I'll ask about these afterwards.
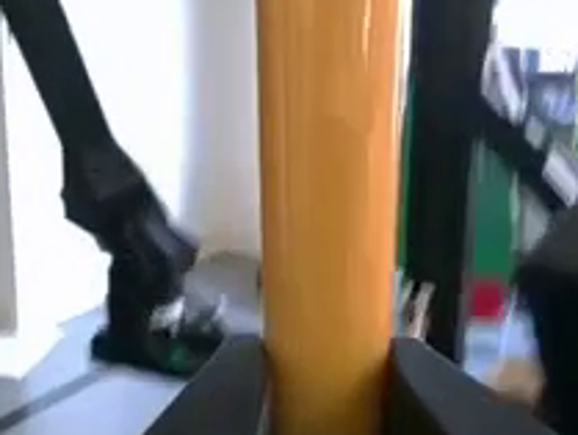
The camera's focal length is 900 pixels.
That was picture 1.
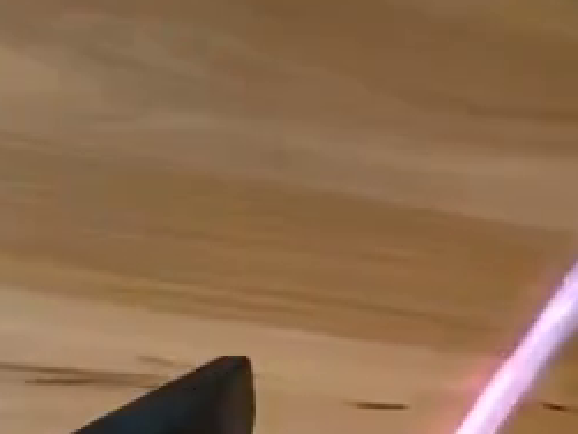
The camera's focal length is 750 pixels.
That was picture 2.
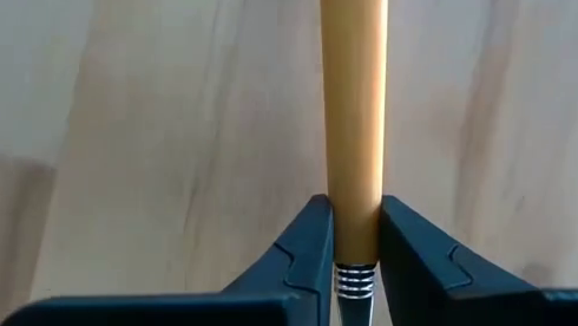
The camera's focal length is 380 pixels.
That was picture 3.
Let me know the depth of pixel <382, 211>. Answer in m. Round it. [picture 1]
About 0.10 meters
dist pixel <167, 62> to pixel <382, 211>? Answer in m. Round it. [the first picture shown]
About 3.26 meters
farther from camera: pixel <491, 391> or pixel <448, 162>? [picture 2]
Pixel <491, 391>
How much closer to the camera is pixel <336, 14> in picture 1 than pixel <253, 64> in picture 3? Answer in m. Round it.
0.03 meters
